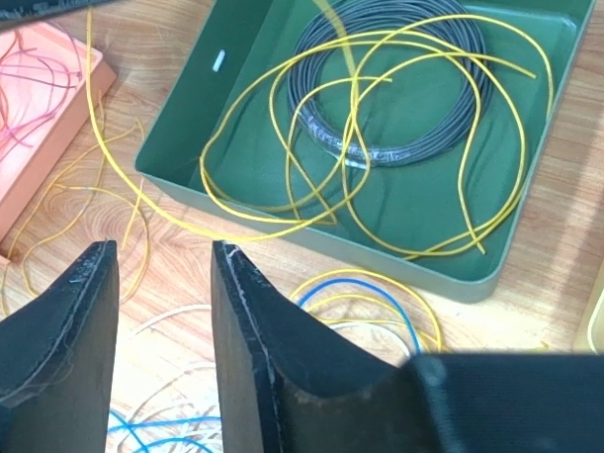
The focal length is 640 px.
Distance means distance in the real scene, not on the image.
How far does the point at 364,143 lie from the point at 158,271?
0.151 meters

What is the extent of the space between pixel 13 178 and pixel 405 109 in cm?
26.6

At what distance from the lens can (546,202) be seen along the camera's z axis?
37.0 cm

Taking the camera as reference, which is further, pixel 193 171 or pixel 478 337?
pixel 193 171

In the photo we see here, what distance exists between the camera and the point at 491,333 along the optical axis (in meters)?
0.356

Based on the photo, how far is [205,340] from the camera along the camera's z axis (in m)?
0.387

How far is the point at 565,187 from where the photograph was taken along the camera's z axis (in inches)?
14.60

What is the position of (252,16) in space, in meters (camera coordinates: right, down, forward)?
(-0.033, -0.141, 0.423)

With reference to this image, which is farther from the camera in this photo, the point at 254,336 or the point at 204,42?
the point at 204,42

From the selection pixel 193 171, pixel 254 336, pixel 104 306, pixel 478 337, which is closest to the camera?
pixel 254 336

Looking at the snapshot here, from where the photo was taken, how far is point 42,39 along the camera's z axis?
1.601 feet

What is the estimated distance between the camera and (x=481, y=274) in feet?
1.188

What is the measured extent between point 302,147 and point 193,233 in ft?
0.291

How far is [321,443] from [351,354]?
0.036 meters

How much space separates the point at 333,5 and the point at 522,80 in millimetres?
123

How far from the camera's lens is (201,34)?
37.4 cm

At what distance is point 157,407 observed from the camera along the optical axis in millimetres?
376

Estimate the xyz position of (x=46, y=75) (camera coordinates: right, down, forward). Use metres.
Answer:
(-0.202, -0.120, 0.475)

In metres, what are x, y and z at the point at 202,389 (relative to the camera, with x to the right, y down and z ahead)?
(-0.059, 0.095, 0.377)

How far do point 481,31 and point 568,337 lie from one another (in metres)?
0.182

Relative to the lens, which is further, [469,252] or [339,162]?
[339,162]

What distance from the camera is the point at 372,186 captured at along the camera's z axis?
1.284ft

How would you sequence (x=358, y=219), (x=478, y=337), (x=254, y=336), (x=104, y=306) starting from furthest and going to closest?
1. (x=358, y=219)
2. (x=478, y=337)
3. (x=104, y=306)
4. (x=254, y=336)
